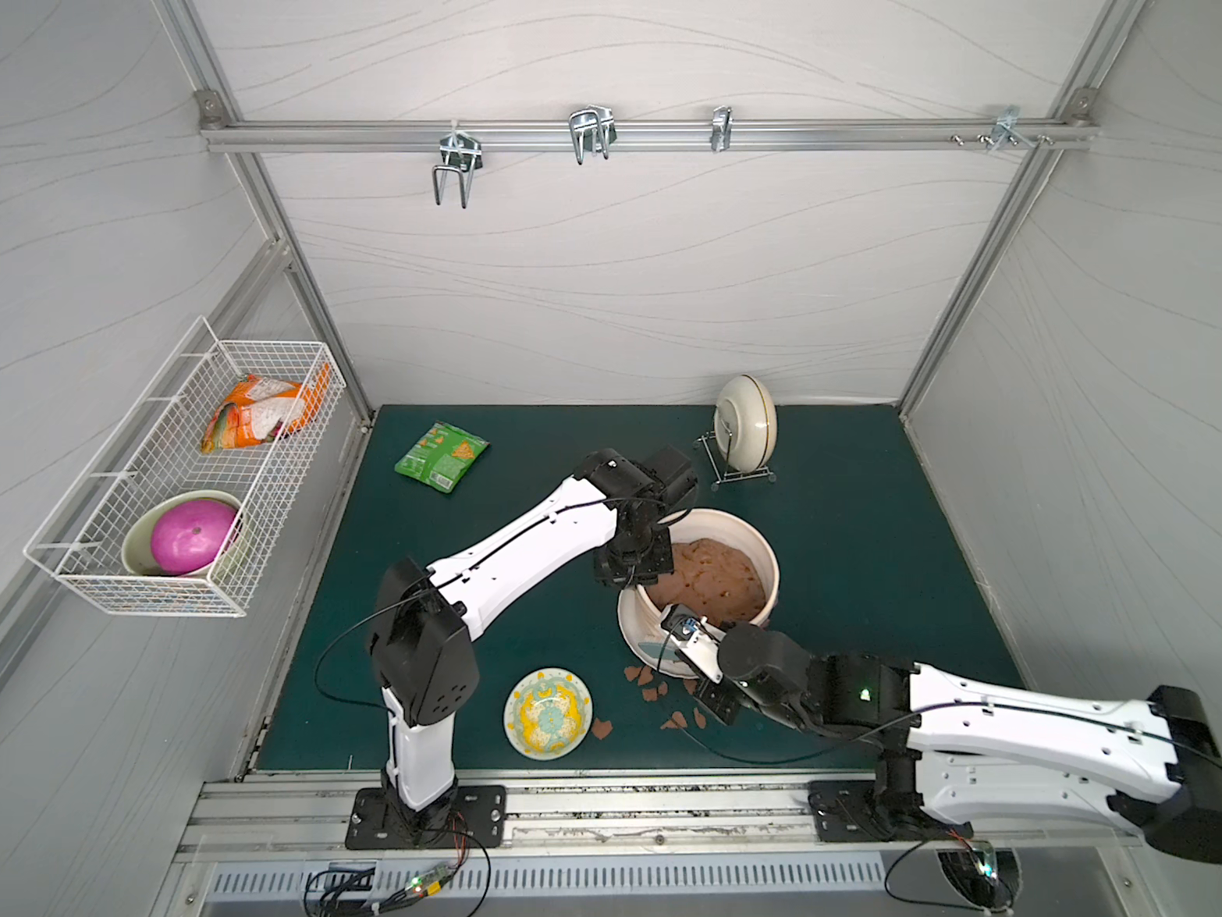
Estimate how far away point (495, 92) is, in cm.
79.5
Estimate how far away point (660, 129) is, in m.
0.792
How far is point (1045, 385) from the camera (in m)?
0.884
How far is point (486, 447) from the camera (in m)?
1.151
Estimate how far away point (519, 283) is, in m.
1.043
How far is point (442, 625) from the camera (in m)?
0.450
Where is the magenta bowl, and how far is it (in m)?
(188, 534), 0.579 m
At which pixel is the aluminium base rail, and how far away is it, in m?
(230, 817), 0.762 m
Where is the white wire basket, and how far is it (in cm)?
(186, 513), 59.3 cm
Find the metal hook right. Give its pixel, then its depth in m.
(1006, 125), 0.783 m
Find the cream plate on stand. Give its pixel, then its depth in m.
(745, 419), 0.990 m
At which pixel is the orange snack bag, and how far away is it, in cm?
(261, 410), 72.6 cm
